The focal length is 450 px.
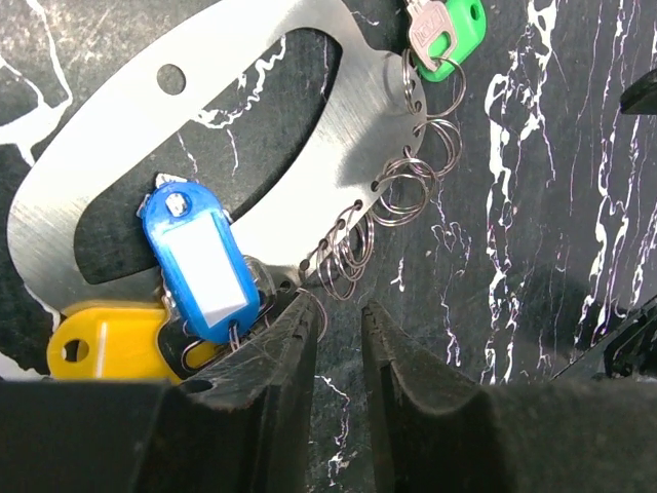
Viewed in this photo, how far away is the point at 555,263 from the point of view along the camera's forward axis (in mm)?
287

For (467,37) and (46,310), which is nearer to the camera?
(46,310)

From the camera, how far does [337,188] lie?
16.2 cm

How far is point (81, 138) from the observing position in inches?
4.32

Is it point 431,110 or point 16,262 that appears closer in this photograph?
point 16,262

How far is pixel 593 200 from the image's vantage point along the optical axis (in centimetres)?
30.3

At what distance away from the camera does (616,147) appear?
1.003 ft

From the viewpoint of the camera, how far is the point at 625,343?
0.412 m

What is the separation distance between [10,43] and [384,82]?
0.369ft

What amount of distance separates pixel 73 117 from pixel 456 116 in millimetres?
147

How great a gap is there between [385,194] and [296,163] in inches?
1.76

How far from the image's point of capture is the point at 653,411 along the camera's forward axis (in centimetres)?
3.1

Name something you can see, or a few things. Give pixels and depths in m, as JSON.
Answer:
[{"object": "bench", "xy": [552, 256], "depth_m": 0.282}]

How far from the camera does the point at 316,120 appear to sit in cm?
15.0

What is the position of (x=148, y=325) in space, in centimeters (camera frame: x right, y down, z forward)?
(-5.0, 2.2, 12.4)

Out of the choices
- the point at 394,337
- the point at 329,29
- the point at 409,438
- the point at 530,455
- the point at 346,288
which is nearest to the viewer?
the point at 530,455

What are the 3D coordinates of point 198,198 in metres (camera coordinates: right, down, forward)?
(-0.035, -0.013, 0.122)

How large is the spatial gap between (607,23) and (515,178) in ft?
0.394
